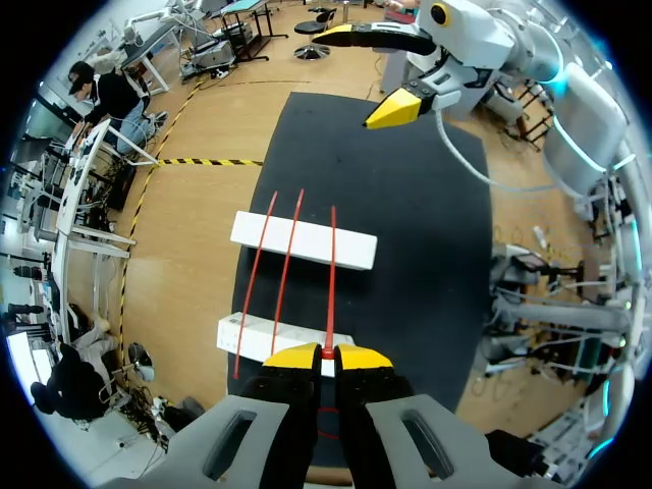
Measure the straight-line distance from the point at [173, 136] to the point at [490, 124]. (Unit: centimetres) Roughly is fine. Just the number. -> 307
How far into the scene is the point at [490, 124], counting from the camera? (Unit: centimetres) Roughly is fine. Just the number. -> 145
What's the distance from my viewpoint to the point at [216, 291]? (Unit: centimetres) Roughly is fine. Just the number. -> 123
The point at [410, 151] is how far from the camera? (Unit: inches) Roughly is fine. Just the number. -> 21
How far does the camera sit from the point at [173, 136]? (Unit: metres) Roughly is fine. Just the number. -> 1.37
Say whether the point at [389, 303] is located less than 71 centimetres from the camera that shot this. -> yes
